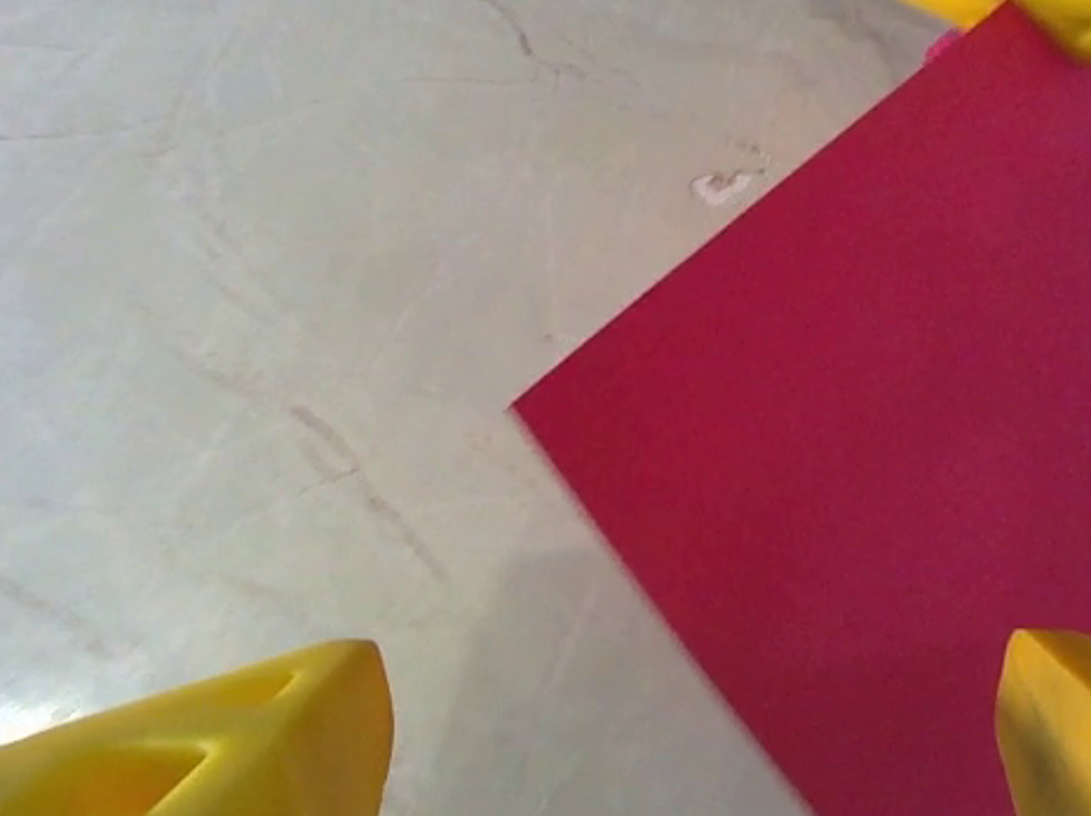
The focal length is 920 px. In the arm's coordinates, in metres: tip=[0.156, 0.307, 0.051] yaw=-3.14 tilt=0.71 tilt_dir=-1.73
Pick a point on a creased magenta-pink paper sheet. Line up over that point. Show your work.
Creased magenta-pink paper sheet: at (1047, 355)
Spot straight below the gripper: (655, 652)
Error right in the picture ≈ 0.039 m
Error up in the picture ≈ 0.035 m
Picture right, in the arm's axes = (cos(yaw), sin(yaw)) = (cos(-3.14), sin(-3.14)) = (-1.000, -0.002)
Picture up, in the arm's axes = (-sin(yaw), cos(yaw)) = (0.002, -1.000)
Move = error right × picture right + error up × picture up = 0.039 × (-1.000, -0.002) + 0.035 × (0.002, -1.000) = (-0.039, -0.035) m
Target = tip + move = (0.156, 0.307) + (-0.039, -0.035) = (0.117, 0.272) m
Length of the move = √((-0.039)² + (-0.035)²) = 0.052 m
Lined up before moving (within 0.02 m)? 0.052 ≥ 0.02, so no
